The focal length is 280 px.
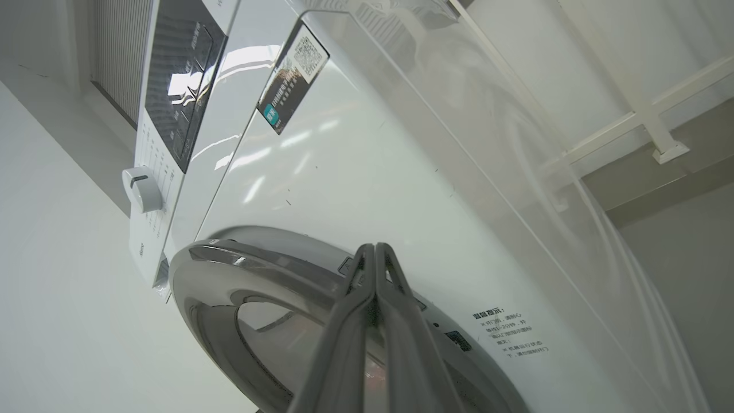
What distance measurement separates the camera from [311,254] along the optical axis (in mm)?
175

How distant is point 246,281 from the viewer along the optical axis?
177 millimetres

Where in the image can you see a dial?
(140, 186)

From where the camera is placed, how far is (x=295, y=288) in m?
0.159
